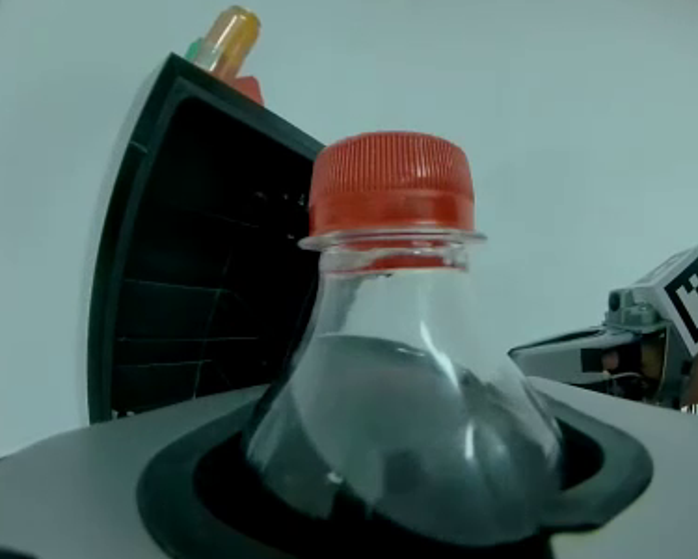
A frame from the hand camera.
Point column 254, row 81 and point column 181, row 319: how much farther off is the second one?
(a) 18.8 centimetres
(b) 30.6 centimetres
b
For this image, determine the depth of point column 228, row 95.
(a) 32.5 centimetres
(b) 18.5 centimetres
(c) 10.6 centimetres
a
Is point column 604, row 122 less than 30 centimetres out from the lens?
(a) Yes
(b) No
b
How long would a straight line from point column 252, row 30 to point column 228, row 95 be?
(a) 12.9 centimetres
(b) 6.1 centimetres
a
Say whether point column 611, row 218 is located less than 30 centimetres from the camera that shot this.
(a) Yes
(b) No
b
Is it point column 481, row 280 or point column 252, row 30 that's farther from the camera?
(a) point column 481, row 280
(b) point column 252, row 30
a
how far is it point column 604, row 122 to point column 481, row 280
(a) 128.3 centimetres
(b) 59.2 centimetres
b
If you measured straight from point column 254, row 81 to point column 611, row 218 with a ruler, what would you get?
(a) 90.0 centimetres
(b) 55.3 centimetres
a
